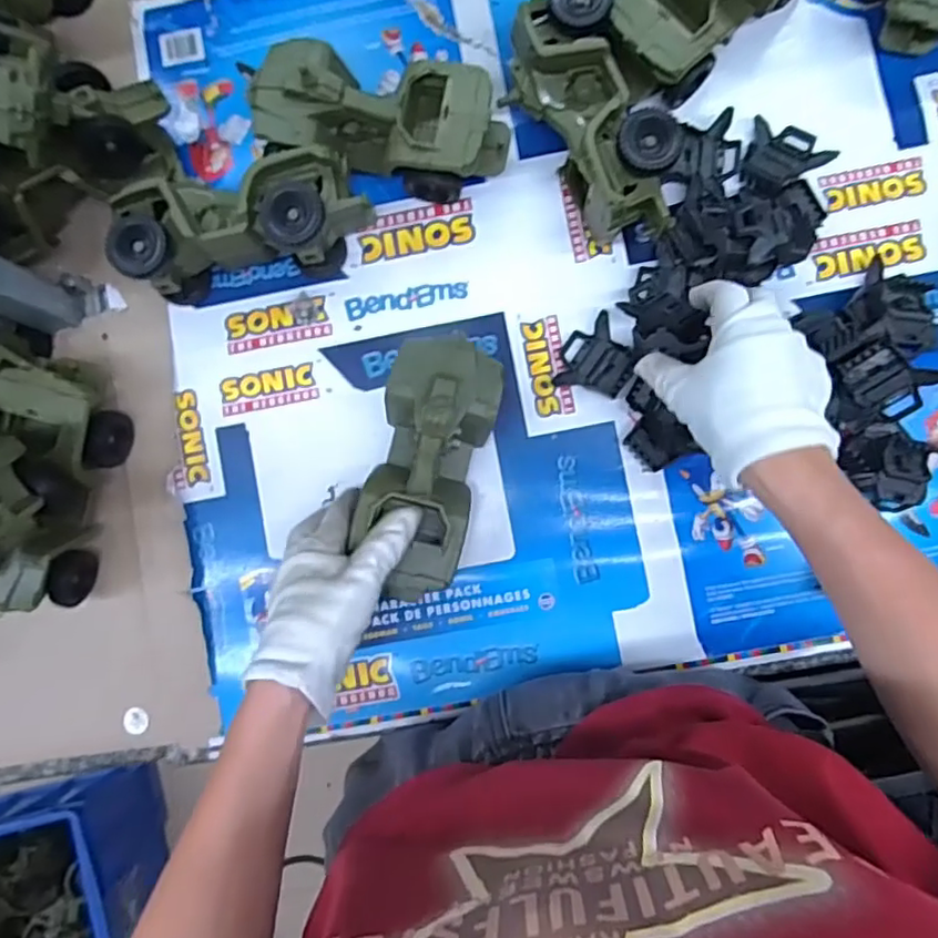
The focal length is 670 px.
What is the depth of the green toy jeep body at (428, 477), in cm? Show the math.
Edges: (459, 335), (390, 598)
Physical size ~ 19.6 cm
Size in pixels = sqrt((459 - 390)**2 + (598 - 335)**2) = 272 px
Distance = focal length * physical size / size in pixels = 670 * 19.6 / 272 = 48.3 cm
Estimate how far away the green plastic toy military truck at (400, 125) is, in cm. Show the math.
Edges: (247, 97), (509, 142)
Physical size ~ 20.2 cm
Size in pixels = sqrt((509 - 247)**2 + (142 - 97)**2) = 266 px
Distance = focal length * physical size / size in pixels = 670 * 20.2 / 266 = 50.9 cm
